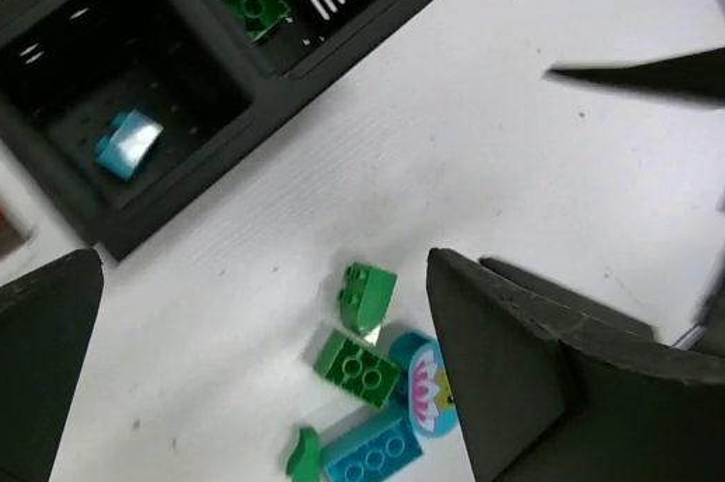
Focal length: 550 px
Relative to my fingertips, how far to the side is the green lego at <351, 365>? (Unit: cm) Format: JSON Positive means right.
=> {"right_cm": 5.1}
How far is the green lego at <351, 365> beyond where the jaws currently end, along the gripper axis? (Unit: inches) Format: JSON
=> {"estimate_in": 2.4}
